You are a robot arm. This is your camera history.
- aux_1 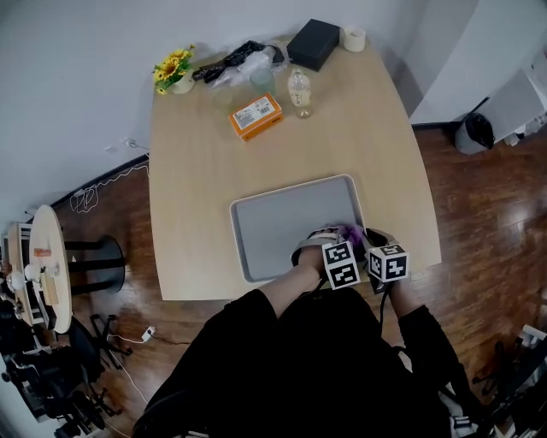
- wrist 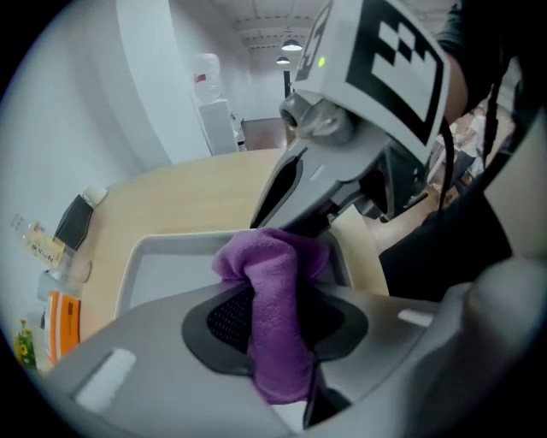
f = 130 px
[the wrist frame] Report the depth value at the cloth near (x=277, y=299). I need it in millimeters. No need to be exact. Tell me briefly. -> Depth: 77 mm.
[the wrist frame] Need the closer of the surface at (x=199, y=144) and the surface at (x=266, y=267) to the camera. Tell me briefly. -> Should be the surface at (x=266, y=267).
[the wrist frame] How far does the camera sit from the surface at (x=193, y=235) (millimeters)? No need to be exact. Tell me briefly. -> It's roughly 132 mm from the lens.
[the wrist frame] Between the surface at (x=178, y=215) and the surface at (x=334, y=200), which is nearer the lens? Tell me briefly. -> The nearer one is the surface at (x=334, y=200).
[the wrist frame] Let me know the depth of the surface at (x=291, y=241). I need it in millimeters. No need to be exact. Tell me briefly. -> Its depth is about 98 mm.
